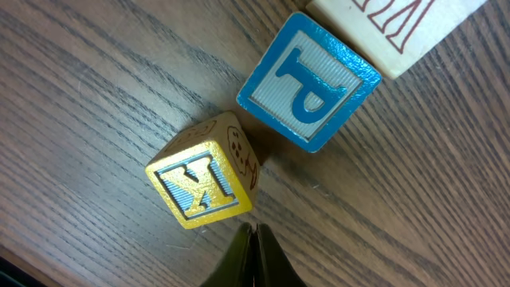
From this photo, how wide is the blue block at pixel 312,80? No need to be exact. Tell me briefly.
Around 1 inch across.

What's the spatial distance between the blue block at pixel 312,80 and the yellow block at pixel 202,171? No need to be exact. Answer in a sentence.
I'd say 2 inches.

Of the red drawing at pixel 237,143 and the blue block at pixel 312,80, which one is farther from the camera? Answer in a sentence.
The red drawing is further away.

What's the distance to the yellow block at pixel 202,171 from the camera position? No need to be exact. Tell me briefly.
Close to 3 inches.

